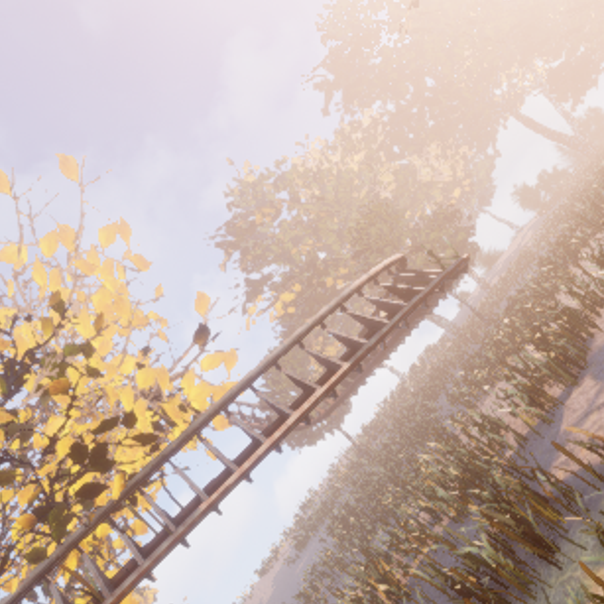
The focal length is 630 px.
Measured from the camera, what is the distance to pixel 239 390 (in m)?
15.7

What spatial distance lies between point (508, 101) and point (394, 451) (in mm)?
48069

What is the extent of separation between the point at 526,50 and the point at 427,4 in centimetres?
1034

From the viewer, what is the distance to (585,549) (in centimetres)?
830

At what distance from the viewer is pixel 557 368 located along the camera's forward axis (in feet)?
45.1

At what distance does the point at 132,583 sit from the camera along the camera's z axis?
12.7 metres

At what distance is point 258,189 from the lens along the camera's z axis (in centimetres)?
6339

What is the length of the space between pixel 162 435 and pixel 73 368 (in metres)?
4.79

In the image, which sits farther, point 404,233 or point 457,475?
point 404,233

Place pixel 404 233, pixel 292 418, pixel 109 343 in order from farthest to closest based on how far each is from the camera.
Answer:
pixel 404 233 → pixel 109 343 → pixel 292 418

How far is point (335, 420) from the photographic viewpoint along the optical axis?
188ft

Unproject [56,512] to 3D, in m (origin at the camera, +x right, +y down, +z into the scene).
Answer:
(-5.04, 4.42, 13.29)

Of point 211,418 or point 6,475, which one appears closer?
point 6,475

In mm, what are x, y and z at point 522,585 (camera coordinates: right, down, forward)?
(3326, 4272, 8962)

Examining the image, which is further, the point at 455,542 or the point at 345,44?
the point at 345,44

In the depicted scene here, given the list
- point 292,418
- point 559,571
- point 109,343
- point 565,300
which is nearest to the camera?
point 559,571

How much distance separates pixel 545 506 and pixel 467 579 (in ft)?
5.58

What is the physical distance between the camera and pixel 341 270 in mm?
53486

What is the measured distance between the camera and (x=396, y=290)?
18472 mm

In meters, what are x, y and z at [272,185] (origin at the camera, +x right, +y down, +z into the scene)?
(-2.55, -10.95, 62.00)

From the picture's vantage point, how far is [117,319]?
1558 cm

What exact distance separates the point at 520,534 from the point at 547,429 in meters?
4.76

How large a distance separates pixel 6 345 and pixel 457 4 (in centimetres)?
6318
